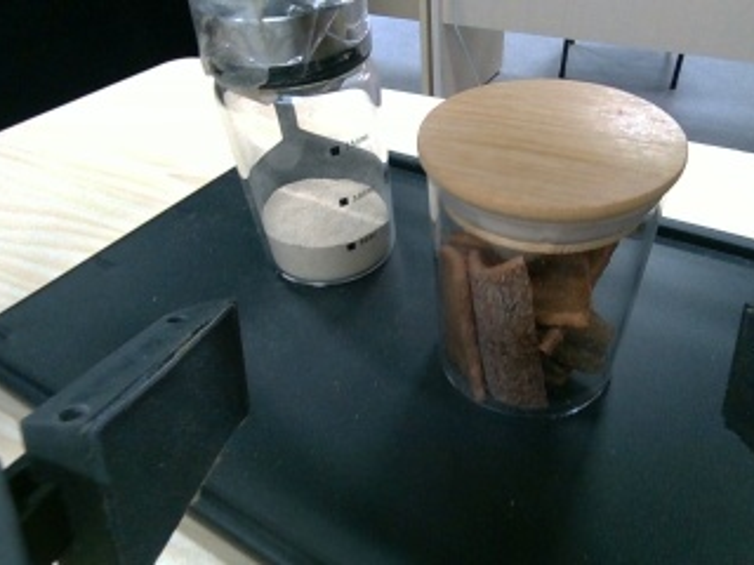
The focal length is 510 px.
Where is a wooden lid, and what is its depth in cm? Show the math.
Location: (547, 149)
Opposite edges: (420, 151), (686, 151)
Size in pixels = 686 − 420 = 266 px
Actual size ≈ 6.4 cm
Depth = focal length × actual size ÷ size in pixels = 510 × 6.4 ÷ 266 = 12.3 cm
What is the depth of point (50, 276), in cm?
24.6
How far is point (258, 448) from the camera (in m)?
0.17
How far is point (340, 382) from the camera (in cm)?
18.4
